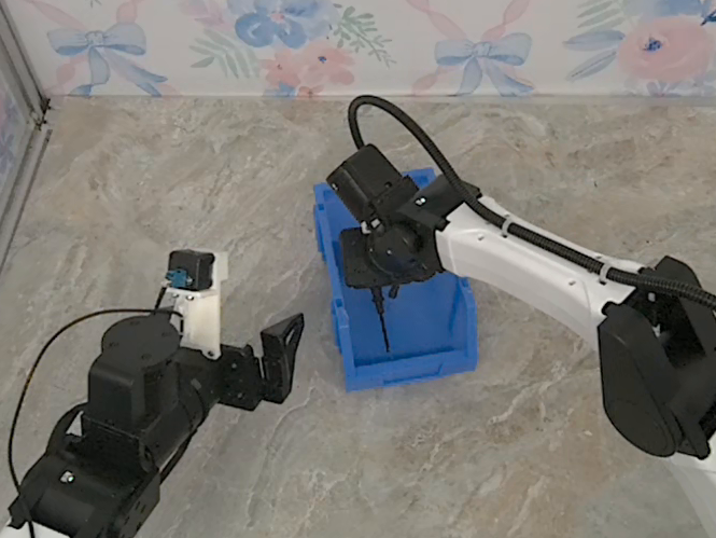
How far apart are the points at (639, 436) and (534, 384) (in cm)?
33.5
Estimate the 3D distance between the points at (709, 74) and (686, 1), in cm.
15.9
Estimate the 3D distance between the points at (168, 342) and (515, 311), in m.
0.53
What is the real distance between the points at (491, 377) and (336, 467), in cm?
20.8
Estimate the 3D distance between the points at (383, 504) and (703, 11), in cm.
79.3
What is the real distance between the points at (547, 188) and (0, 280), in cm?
74.2
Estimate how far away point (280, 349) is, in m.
0.70
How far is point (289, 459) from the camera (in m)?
0.89
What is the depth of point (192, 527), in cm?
84.1
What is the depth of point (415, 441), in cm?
90.1
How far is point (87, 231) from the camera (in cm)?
107.7
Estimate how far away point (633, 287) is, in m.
0.60
